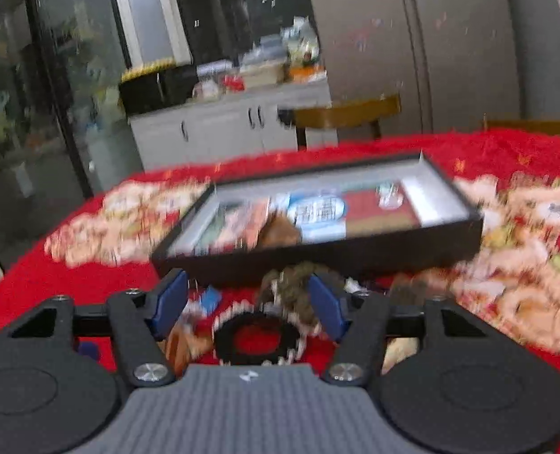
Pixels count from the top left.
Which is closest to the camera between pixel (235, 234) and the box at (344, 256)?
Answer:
the box at (344, 256)
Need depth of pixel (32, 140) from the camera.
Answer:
About 141.9 cm from the camera.
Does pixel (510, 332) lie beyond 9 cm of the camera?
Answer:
yes
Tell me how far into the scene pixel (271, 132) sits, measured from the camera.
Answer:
I'd estimate 187.7 cm.
